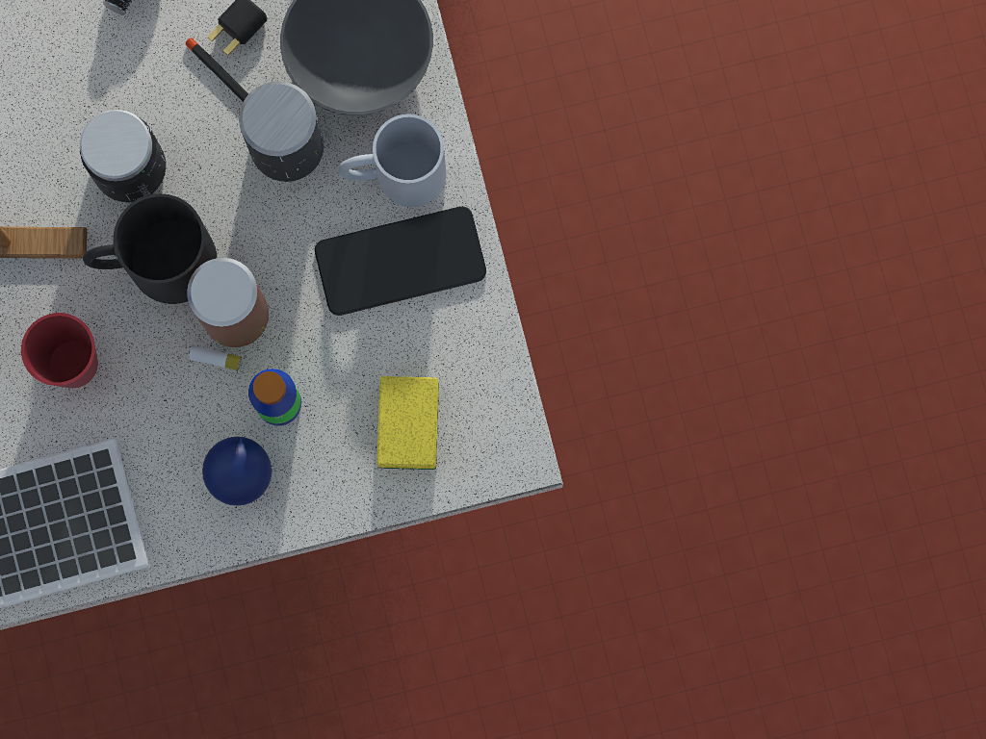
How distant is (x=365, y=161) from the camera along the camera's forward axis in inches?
92.86

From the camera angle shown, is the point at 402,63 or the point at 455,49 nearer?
the point at 402,63

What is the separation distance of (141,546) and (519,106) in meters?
1.239

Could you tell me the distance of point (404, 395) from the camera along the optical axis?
7.817 feet

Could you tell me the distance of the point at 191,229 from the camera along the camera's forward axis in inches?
95.78

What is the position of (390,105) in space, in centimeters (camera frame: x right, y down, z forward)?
(-10.0, -25.9, 240.2)

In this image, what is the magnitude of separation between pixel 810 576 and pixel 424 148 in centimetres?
111.7

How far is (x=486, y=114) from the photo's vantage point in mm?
3420

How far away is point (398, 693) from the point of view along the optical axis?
10.790ft

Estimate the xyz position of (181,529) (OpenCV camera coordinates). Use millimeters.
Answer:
(-303, 156, 2387)

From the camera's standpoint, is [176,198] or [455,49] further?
[455,49]

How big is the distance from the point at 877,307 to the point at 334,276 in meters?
1.173

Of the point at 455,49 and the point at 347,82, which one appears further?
the point at 455,49

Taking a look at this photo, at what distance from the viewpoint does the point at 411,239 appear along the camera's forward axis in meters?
2.426

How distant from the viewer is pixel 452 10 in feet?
11.304

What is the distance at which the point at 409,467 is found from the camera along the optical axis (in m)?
2.380

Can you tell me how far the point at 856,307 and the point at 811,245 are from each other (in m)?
0.106
